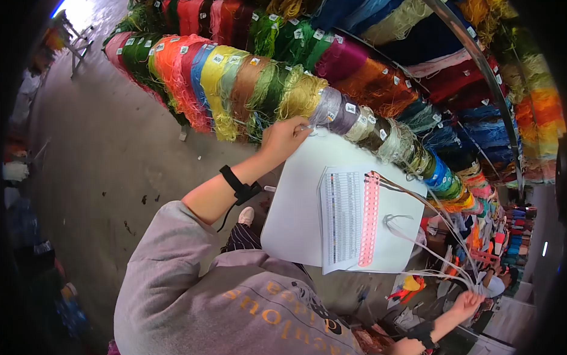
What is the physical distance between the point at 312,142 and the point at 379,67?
0.963 feet

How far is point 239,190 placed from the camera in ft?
1.19

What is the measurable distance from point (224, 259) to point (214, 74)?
18.17 inches

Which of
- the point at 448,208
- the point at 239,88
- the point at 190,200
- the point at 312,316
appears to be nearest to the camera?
the point at 312,316

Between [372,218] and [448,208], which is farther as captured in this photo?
[448,208]

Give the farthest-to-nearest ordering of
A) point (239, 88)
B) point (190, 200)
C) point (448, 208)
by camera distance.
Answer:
point (448, 208) > point (239, 88) > point (190, 200)

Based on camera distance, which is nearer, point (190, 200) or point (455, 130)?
point (190, 200)

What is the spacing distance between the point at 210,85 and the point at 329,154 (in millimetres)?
347

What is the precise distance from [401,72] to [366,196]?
395 mm

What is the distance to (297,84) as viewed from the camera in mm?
372

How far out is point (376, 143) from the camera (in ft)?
1.48

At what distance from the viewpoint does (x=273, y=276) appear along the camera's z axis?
292 millimetres

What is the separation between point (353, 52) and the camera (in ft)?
1.26

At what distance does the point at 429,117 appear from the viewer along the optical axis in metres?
0.46

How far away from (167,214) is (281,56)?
0.51m

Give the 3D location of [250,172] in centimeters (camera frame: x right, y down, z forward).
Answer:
(-6.5, -0.9, 36.5)

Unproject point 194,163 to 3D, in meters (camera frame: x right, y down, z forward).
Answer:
(-0.618, -0.099, 1.197)

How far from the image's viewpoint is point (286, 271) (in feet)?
1.41

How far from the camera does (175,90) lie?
1.328ft

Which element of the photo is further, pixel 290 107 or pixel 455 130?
pixel 455 130

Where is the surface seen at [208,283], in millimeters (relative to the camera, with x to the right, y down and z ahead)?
(-99, 139, 201)

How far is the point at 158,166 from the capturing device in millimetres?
1127

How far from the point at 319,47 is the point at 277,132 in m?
0.27
